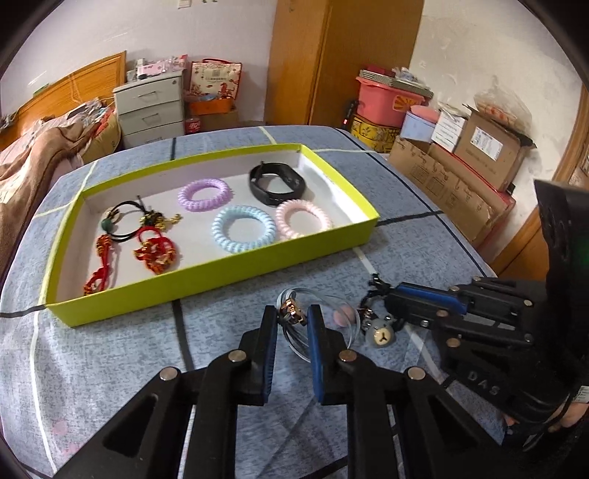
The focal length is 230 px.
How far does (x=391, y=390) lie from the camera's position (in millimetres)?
62

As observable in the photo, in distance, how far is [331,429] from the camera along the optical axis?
0.101 m

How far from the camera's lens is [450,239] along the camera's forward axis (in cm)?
23.0

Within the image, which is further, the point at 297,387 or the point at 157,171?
the point at 157,171

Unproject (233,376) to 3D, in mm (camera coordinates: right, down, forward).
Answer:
(-20, 42, 68)

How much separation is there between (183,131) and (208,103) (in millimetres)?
302

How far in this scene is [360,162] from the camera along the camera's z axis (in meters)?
0.319

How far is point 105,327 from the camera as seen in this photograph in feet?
0.382

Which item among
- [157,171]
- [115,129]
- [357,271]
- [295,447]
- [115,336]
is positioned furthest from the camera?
[115,129]

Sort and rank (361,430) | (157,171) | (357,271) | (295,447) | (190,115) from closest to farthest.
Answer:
(361,430) < (295,447) < (357,271) < (157,171) < (190,115)

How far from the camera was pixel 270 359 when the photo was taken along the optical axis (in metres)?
0.081

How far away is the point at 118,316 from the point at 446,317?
218 mm

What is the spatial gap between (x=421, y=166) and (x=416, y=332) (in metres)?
0.622

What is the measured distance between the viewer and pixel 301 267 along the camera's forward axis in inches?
6.94

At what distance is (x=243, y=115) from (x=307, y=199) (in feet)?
5.562

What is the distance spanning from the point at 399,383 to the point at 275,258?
11.2 cm

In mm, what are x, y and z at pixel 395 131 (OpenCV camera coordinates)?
(513, -599, 910)

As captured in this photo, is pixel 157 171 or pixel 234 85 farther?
pixel 234 85

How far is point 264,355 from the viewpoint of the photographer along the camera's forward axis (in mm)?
79

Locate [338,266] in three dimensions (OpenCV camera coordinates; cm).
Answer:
(3.9, 1.1, 18.2)

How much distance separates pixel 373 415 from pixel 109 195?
283mm

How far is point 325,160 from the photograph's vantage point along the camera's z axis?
0.305m

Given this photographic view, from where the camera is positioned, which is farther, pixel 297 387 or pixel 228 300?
pixel 228 300
